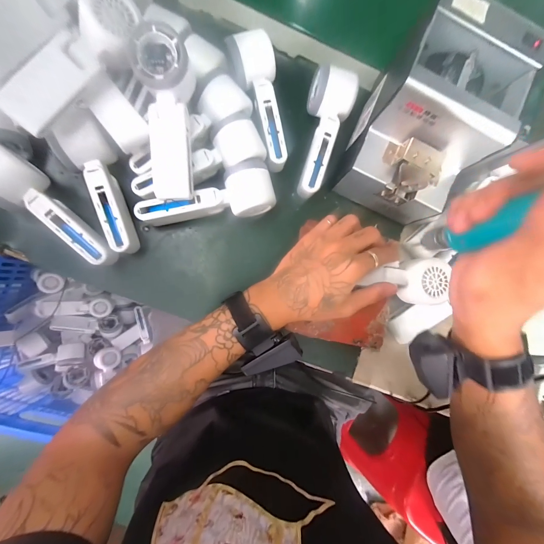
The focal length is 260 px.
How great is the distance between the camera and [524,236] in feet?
0.513

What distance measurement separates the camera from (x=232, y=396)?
440 mm

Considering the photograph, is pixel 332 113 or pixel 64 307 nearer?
pixel 332 113

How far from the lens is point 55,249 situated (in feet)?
1.059

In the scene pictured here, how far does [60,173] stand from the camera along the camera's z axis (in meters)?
0.331

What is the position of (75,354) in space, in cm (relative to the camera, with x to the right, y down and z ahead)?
(-51.3, 21.5, 68.3)

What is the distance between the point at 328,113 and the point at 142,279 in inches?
12.85

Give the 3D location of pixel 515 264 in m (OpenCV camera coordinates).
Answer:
(0.157, -0.005, 0.169)

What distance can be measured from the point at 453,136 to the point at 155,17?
1.186 ft

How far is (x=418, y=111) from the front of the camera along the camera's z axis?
0.257 meters

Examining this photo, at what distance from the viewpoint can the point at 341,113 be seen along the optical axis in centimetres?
34.3

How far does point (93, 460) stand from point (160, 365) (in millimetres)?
90

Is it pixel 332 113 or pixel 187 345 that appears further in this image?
pixel 332 113

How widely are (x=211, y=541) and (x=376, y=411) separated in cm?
106.3

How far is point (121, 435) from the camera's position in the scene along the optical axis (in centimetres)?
24.6

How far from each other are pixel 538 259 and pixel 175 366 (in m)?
0.300

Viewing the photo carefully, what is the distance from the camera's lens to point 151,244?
34.5 cm

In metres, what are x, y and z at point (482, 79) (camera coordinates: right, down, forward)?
(0.230, -0.211, 0.286)

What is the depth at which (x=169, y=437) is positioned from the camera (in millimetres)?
407

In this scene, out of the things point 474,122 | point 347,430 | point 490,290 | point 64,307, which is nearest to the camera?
point 490,290

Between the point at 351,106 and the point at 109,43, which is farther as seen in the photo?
the point at 351,106

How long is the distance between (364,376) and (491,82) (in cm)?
37.8

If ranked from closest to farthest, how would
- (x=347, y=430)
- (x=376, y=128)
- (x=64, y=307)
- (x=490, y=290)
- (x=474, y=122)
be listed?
(x=490, y=290)
(x=474, y=122)
(x=376, y=128)
(x=64, y=307)
(x=347, y=430)
